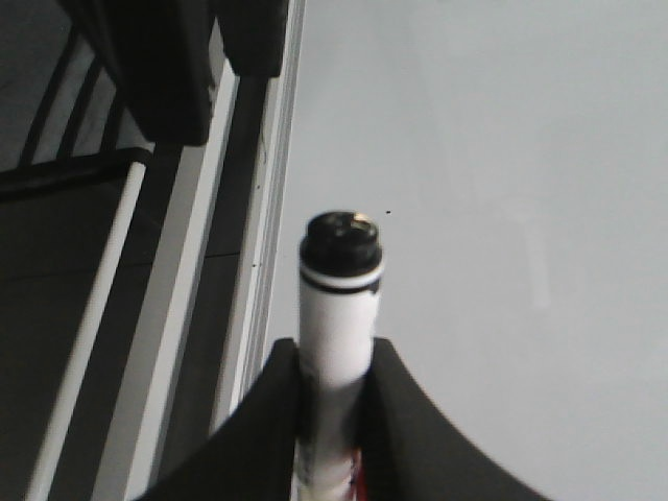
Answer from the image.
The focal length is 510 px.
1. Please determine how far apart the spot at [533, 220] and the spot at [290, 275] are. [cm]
Approximately 13.1 cm.
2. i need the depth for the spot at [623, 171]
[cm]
Approximately 24.9 cm.
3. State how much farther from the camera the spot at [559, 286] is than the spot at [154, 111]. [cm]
Approximately 9.9 cm.
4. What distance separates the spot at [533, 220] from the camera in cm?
Approximately 25.3 cm.
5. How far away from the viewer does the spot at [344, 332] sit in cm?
Approximately 8.7 cm.
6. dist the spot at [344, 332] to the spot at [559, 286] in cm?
Approximately 17.6 cm.
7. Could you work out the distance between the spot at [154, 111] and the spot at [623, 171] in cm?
Approximately 21.9 cm.
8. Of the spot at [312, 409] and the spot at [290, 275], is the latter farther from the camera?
Yes.
